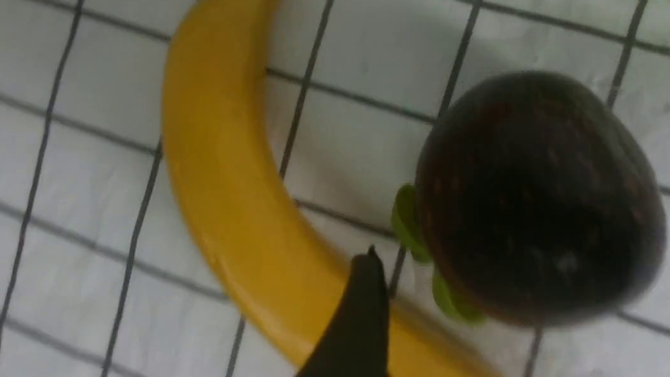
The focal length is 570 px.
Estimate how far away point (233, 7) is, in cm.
19.3
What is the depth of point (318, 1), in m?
0.207
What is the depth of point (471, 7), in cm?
19.6
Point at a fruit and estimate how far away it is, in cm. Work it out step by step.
Position in the image: (540, 209)
Endpoints: (501, 76), (571, 322)
Apparent size = sqrt((571 - 501)**2 + (322 - 76)**2) = 256 px
Real size ~ 6.5 cm
Distance from the camera = focal length * real size / apparent size = 570 * 6.5 / 256 = 14.5 cm
